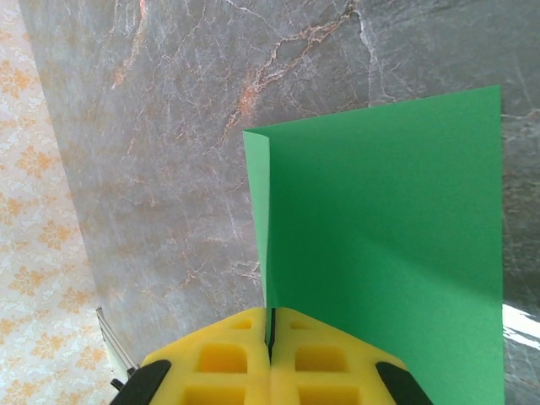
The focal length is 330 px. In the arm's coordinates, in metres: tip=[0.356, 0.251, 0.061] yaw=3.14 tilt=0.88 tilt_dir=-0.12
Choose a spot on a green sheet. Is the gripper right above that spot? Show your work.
Green sheet: at (377, 211)
Where the gripper would land: (352, 278)
Gap right in the picture: about 0.005 m
Gap up in the picture: about 0.026 m
Picture right, in the arm's axes = (cos(yaw), sin(yaw)) = (cos(3.14), sin(3.14)) = (-1.000, 0.002)
Picture up, in the arm's axes = (-sin(yaw), cos(yaw)) = (-0.002, -1.000)
Move = gap right * picture right + gap up * picture up = 0.005 * (-1.000, 0.002) + 0.026 * (-0.002, -1.000) = (-0.005, -0.026) m
Target = tip + move = (0.356, 0.251) + (-0.005, -0.026) = (0.351, 0.225) m
Length of the move = sqrt((-0.005)^2 + (-0.026)^2) = 0.026 m
Lined up (within 0.02 m)? 0.026 >= 0.02, so no
